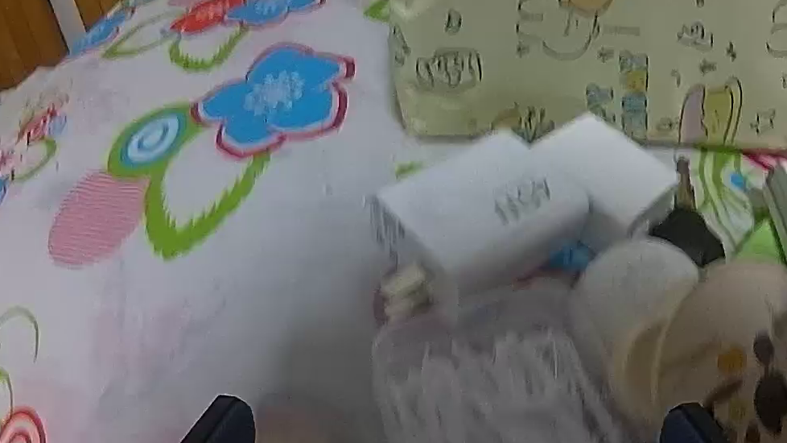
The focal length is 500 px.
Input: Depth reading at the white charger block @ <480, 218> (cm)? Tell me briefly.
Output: Close to 14.7 cm.
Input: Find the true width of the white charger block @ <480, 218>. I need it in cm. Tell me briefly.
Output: Approximately 6.2 cm.
